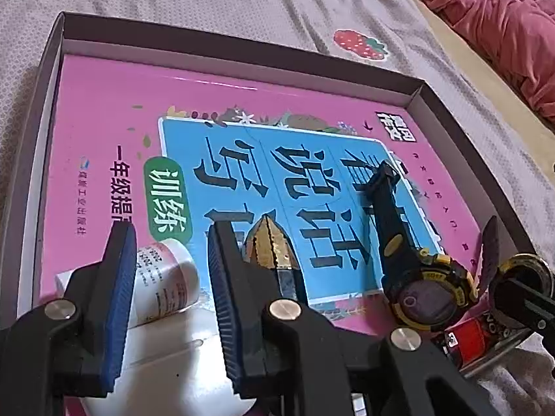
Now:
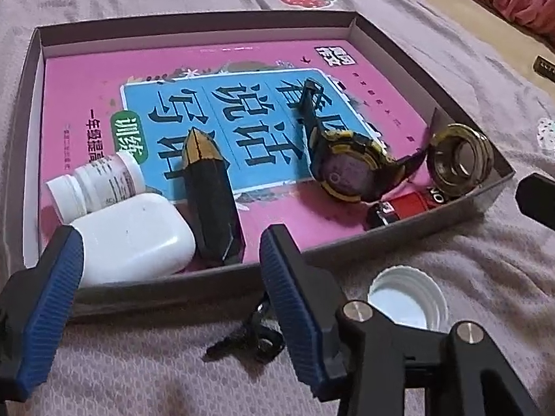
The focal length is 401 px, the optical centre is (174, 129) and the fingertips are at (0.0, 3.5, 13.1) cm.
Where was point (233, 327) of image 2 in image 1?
out of view
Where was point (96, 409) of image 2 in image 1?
out of view
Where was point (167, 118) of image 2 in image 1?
[218, 181]
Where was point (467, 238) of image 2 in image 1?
[503, 368]
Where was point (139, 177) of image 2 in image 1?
[193, 284]
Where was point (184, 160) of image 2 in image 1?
[244, 253]
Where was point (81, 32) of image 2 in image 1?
[114, 31]
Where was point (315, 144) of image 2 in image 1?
[395, 255]
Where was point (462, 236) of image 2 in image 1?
[499, 366]
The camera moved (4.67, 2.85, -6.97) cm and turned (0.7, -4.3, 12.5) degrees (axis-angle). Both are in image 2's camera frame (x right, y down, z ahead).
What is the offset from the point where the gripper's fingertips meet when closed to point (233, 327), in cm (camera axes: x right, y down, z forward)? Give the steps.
In image 1: out of view, so can't triangulate
Depth by eye ~ 17.1 cm
Right of the camera ~ 2.8 cm
Down from the camera ~ 9.3 cm
Offset = (right, down, depth) - fingertips = (2.8, 9.3, 17.1) - (0.0, 3.5, 13.1) = (2.8, 5.8, 4.0) cm
Between the fingers? no
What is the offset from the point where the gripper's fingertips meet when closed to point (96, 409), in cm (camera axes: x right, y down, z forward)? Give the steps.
In image 1: out of view, so can't triangulate
Depth by eye ~ 13.7 cm
Right of the camera ~ -3.3 cm
Down from the camera ~ 11.8 cm
Offset = (right, down, depth) - fingertips = (-3.3, 11.8, 13.7) - (0.0, 3.5, 13.1) = (-3.3, 8.3, 0.6) cm
Between the fingers? no
